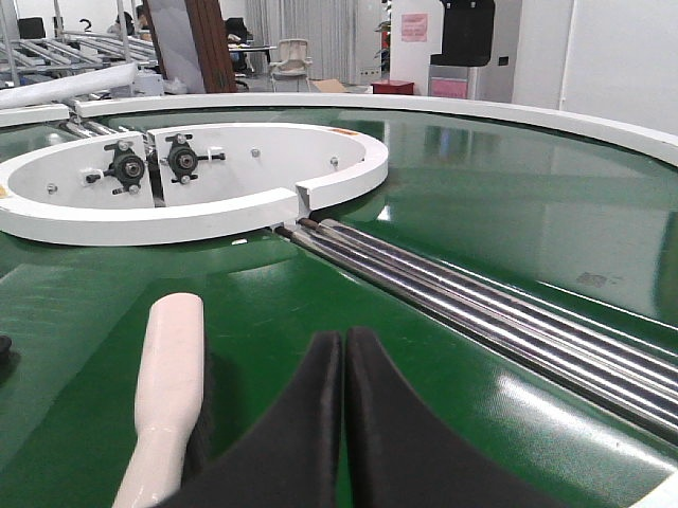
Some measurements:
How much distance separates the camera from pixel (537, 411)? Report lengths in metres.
Pixel (537, 411) sits about 0.356 metres away.
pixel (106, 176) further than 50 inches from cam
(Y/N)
N
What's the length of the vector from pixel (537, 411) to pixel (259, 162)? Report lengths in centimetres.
Just about 91.3 centimetres.
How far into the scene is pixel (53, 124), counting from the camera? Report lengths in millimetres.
Maybe 1425 millimetres.
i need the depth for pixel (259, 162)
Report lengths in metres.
Approximately 1.166 metres.
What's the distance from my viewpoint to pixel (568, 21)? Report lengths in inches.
Around 130.0 inches.
